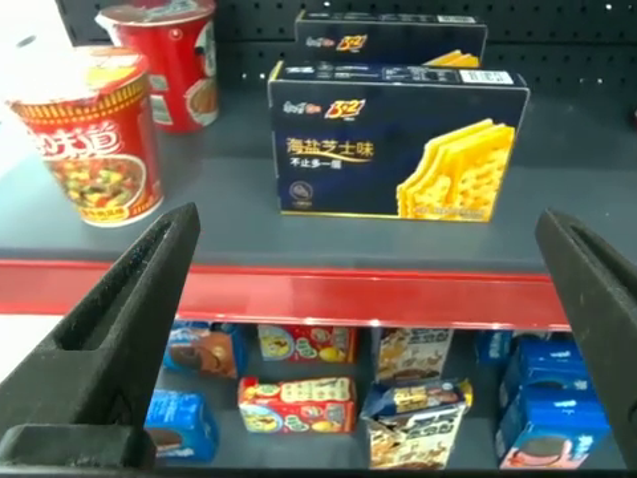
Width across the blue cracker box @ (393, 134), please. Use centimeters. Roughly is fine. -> Probably around 9 cm.
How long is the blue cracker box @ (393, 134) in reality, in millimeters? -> Probably 145 mm.
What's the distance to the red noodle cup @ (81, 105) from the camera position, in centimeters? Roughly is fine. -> That's 23 cm.
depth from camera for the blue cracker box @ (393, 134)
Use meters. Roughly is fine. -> That's 0.26 m.
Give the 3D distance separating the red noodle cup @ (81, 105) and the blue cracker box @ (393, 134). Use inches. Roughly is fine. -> Roughly 7 in in a straight line.
